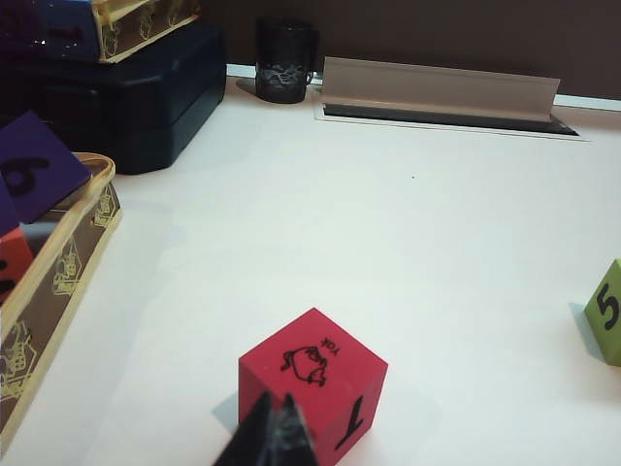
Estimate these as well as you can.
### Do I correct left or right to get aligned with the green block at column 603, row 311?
Right.

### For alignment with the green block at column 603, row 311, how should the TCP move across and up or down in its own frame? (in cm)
Right by 20.2 cm; down by 11.4 cm.

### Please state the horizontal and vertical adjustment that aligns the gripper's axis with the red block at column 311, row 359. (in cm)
Right by 0.5 cm; down by 7.0 cm.

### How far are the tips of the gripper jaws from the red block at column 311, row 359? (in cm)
11.0 cm.

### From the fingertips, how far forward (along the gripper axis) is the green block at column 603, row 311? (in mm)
177 mm.

